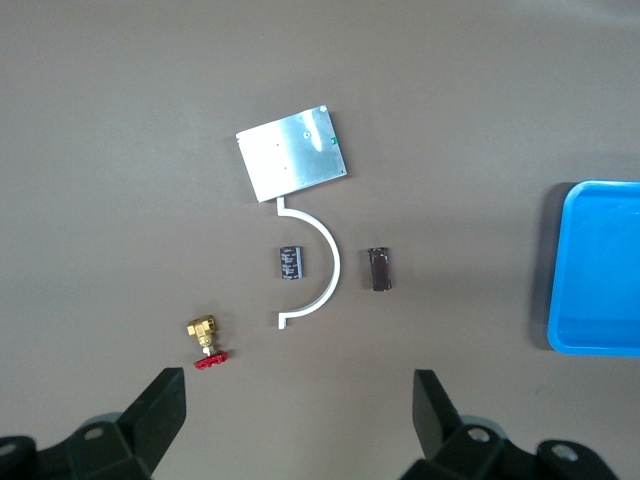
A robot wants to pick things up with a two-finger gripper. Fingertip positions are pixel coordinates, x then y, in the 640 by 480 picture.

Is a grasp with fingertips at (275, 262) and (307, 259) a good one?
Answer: Yes

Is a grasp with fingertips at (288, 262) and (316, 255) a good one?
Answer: No

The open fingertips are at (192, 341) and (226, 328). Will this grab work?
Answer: Yes

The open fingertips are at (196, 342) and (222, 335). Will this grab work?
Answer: Yes

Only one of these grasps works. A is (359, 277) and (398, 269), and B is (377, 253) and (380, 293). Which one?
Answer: A

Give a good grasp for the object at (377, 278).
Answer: [[363, 269], [393, 264]]

